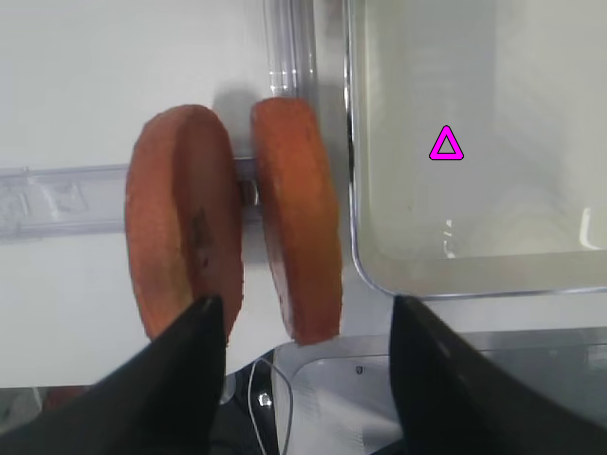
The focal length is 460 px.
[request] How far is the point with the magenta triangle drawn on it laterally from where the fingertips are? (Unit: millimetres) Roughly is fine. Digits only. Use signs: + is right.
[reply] 68
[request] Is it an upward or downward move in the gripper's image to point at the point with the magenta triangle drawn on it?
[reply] up
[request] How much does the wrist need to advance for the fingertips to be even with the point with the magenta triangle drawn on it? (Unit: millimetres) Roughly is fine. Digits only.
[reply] 117
